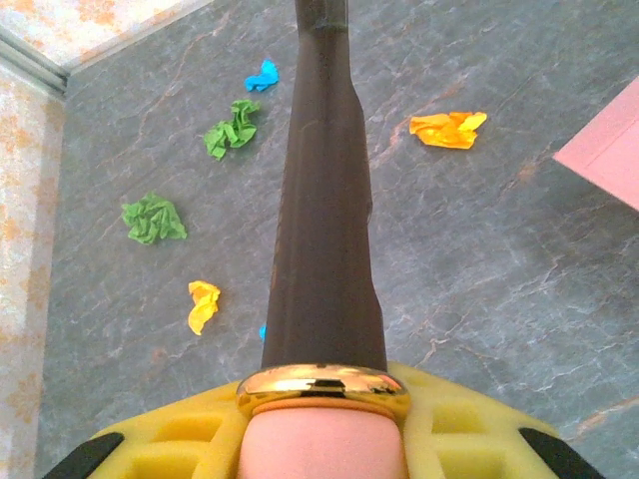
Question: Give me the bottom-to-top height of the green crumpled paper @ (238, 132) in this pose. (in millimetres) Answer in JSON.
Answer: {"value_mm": 35}

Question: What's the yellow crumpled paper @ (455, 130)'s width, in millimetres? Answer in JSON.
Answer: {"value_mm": 26}

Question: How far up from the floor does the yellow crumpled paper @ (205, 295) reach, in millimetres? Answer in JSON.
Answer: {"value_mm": 20}

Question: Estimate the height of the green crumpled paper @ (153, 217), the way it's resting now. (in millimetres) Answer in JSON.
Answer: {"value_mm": 31}

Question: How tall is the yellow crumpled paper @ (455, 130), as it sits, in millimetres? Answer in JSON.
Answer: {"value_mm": 24}

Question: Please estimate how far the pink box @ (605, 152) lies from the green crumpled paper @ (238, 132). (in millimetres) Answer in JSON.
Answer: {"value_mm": 313}

